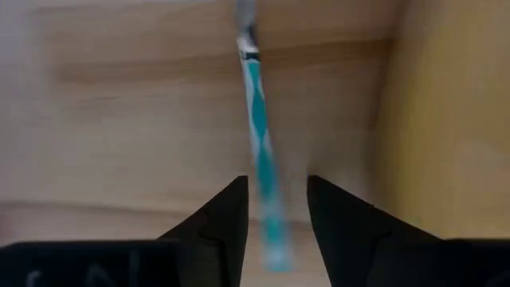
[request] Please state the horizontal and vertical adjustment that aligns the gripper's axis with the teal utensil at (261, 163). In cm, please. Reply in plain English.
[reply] I'd say 0.8 cm to the left and 0.9 cm up.
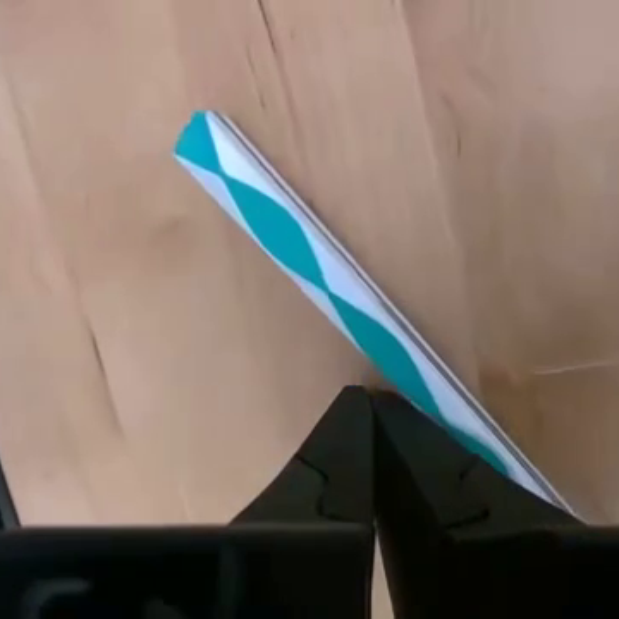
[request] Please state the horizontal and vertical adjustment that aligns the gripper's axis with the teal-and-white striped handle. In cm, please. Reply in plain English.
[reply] I'd say 0.8 cm to the left and 2.5 cm up.
